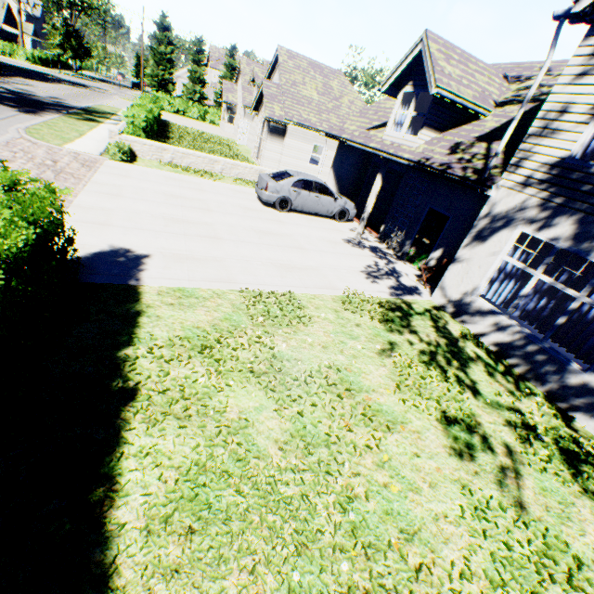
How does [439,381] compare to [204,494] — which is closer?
[204,494]

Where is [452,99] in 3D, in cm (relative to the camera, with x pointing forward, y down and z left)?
(917, -609, -480)

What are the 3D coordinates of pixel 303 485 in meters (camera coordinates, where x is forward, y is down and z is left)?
(3.47, 2.20, -0.08)

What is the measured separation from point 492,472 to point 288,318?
13.7 ft

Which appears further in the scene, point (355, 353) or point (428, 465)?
point (355, 353)

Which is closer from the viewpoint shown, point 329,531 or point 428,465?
point 329,531

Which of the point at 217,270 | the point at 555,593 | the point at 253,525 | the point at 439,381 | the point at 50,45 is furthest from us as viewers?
the point at 50,45

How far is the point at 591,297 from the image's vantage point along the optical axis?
604cm

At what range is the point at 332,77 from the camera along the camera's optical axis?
77.6 feet

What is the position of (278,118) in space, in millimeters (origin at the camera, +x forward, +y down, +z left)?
(20281, -12200, 1236)

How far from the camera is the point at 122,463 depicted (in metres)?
3.11

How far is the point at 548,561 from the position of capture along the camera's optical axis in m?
3.49

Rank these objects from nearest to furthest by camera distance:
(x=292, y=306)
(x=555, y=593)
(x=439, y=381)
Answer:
(x=555, y=593)
(x=439, y=381)
(x=292, y=306)

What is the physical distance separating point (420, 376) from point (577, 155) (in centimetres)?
590

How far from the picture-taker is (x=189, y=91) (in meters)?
52.6

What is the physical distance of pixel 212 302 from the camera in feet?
19.9

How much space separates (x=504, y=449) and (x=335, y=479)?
3.11 m

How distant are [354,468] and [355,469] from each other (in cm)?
3

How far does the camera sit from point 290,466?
3.57 metres

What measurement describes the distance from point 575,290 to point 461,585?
614 centimetres

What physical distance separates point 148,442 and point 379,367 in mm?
4040

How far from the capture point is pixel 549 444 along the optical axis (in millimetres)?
5121

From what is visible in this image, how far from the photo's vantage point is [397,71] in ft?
34.8
